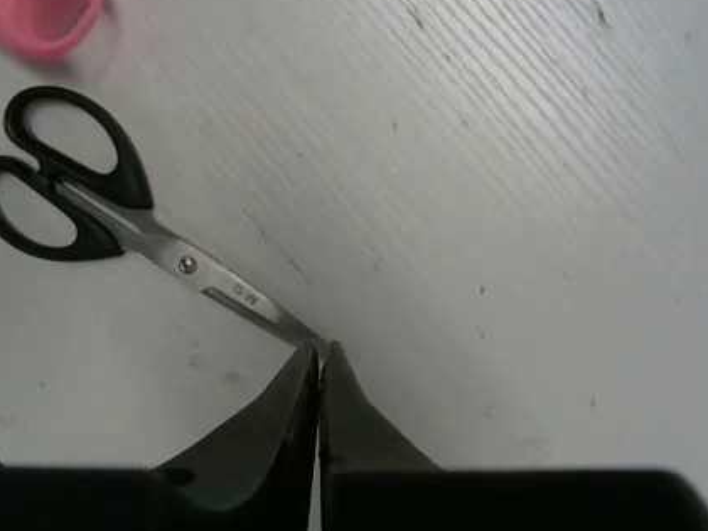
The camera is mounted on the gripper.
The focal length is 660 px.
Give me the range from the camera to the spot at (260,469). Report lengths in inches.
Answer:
The spot at (260,469) appears at a camera distance of 3.1 inches.
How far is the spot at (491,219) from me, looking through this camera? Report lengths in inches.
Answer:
From where the picture was taken, the spot at (491,219) is about 9.5 inches away.
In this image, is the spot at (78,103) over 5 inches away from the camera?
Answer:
Yes.
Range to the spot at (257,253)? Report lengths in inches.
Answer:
The z-distance from the camera to the spot at (257,253) is 9.9 inches.
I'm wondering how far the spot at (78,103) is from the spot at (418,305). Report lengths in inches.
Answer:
Taking depth into account, the spot at (418,305) and the spot at (78,103) are 5.8 inches apart.
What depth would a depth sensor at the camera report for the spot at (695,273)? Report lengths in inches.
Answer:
From the lens, the spot at (695,273) is about 9.4 inches away.
